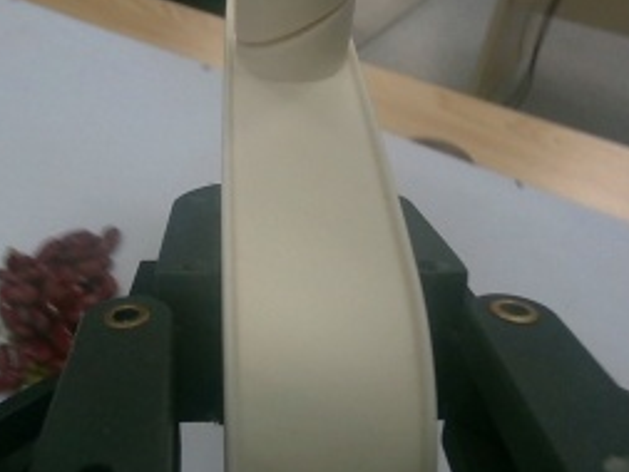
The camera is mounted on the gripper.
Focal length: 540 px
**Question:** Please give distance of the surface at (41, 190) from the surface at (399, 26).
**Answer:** Approximately 1980 millimeters.

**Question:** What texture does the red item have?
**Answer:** Bumpy and clustered

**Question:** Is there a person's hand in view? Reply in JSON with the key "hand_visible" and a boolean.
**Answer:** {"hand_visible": false}

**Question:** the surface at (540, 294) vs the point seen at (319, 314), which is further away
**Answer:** the surface at (540, 294)

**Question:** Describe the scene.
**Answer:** A smooth cream-colored object with raised edges fills the middle of the view, between dark gripper parts. Behind it is a pale tabletop with a light wooden edge. A cluster of dark red, rounded pieces sits on the left.

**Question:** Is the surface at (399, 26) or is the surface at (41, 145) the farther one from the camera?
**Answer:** The surface at (399, 26) is the farther one.

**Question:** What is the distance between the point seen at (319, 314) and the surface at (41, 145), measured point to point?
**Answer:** Somewhere around 263 millimeters.

